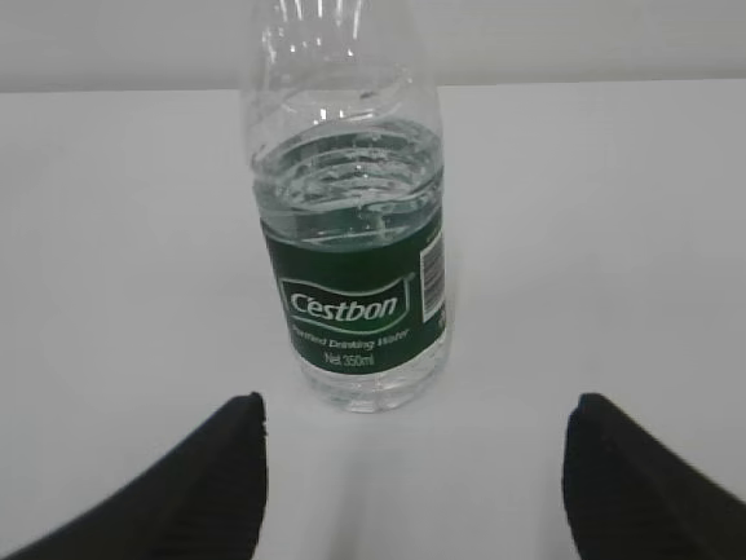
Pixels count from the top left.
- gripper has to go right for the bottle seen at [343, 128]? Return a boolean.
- false
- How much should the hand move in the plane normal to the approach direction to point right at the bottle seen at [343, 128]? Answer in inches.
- left by 0.7 inches / up by 1.6 inches
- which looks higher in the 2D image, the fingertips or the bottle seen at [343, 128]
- the bottle seen at [343, 128]
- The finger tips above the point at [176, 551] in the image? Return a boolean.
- true
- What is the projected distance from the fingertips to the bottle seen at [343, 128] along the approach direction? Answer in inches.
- approximately 3.3 inches
